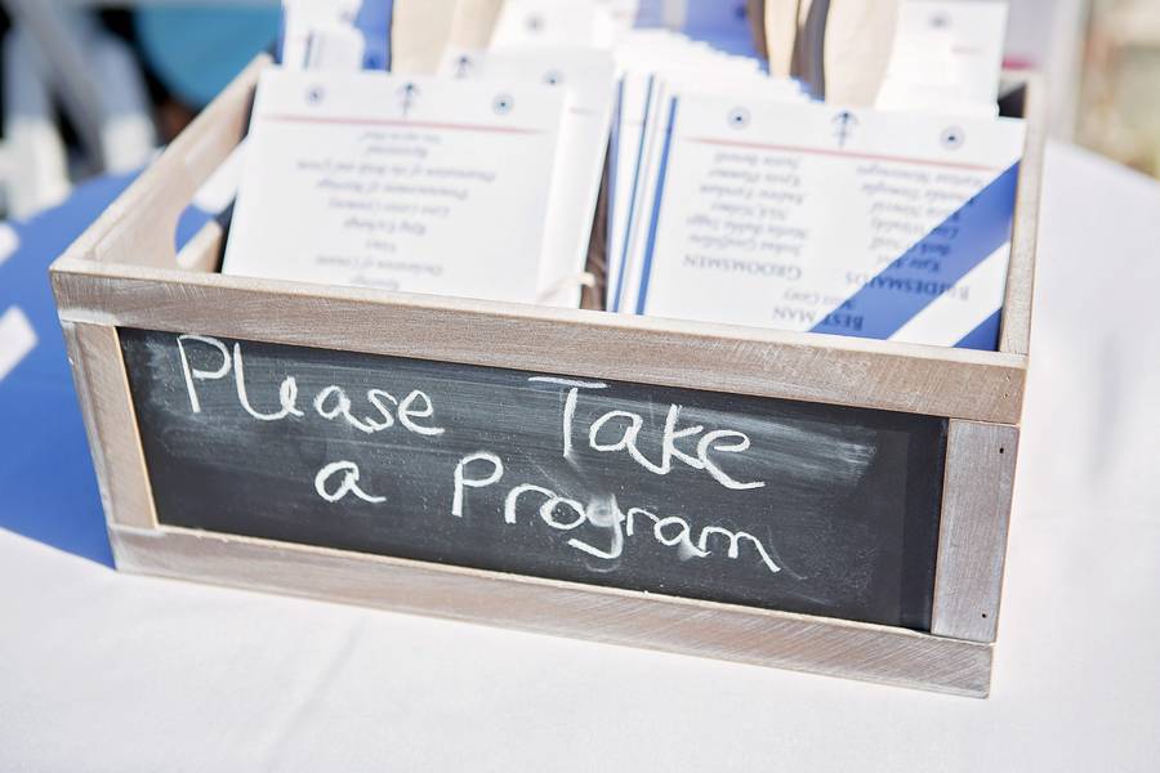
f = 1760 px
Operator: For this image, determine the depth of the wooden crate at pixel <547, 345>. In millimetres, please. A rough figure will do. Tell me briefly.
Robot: Maybe 556 millimeters.
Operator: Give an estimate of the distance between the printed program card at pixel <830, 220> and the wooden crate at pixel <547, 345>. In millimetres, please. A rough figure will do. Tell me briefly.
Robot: Around 134 millimeters.
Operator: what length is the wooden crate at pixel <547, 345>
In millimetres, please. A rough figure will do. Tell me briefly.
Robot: Roughly 311 millimeters at its longest.
